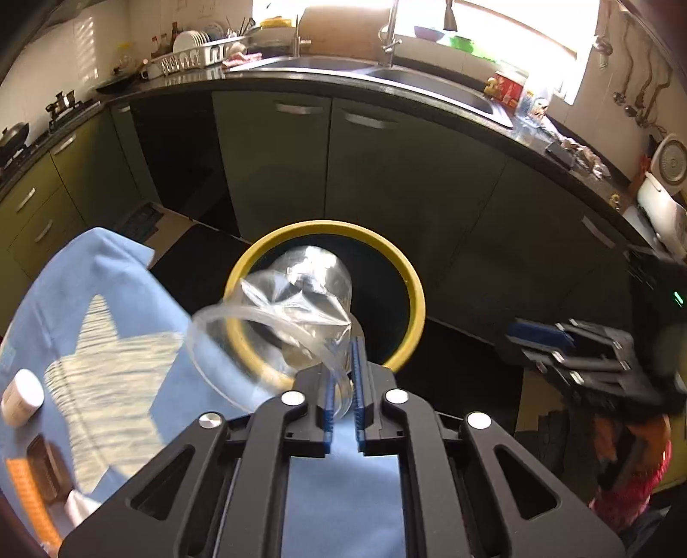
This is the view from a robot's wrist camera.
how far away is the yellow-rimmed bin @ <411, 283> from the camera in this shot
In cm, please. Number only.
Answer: 31.2
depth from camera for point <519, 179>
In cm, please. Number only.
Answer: 44.6
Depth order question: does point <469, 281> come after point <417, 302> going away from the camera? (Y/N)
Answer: Y
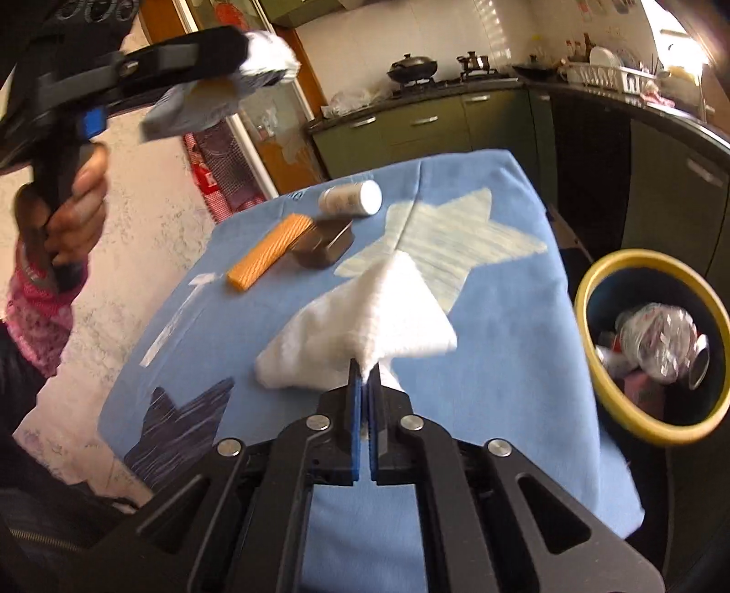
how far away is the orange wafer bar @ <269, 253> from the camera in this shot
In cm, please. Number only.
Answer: 36.1
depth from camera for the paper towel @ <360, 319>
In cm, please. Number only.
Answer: 14.2
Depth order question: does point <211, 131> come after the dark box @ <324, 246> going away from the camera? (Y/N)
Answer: Y
